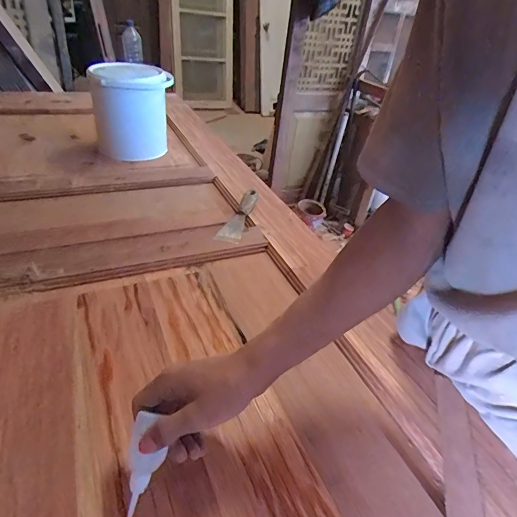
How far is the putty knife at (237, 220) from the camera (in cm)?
76.8
